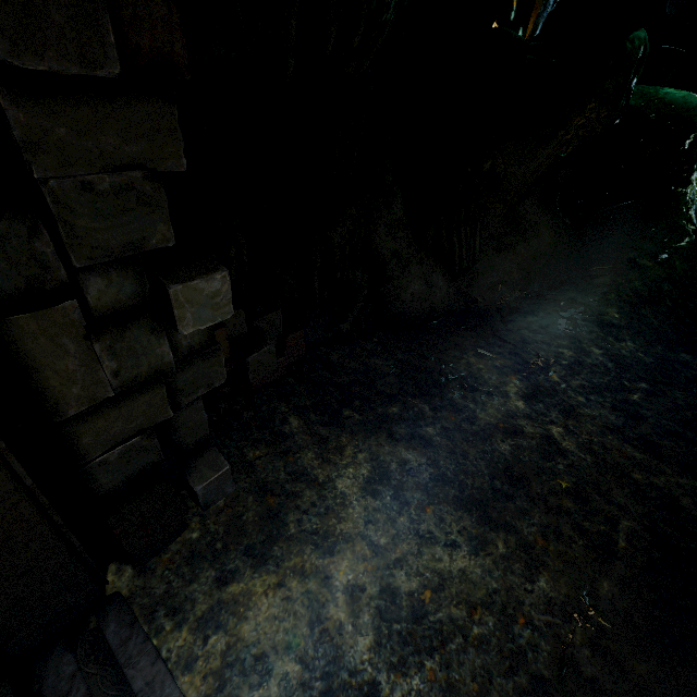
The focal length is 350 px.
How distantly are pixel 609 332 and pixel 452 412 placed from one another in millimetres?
4154

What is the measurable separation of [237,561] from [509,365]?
4.34 metres

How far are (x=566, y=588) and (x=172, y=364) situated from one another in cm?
323

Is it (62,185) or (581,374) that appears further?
(581,374)

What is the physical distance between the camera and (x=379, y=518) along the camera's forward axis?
116 inches

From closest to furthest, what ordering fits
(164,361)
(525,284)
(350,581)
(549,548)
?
(164,361)
(350,581)
(549,548)
(525,284)

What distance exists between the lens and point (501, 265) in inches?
283

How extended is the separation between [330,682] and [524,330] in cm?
572

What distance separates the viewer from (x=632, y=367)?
5.22m

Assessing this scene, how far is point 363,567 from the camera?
2.62 metres

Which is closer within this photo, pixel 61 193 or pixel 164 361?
pixel 61 193

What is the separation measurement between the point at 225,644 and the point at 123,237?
8.22 feet

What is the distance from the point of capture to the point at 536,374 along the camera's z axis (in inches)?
197

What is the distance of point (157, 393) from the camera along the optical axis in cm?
225

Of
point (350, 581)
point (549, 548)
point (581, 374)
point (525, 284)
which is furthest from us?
point (525, 284)

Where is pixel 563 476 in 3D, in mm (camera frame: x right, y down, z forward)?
(2104, 1251, 3408)

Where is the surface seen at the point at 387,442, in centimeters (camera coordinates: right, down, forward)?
(41, 99, 367)

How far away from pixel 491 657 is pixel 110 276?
10.4ft

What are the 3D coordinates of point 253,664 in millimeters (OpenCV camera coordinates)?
(-591, 1961, 2160)

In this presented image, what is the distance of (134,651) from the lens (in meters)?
2.10

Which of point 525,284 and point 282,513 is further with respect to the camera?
point 525,284

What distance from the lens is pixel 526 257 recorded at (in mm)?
7434

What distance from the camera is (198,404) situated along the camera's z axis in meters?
2.70
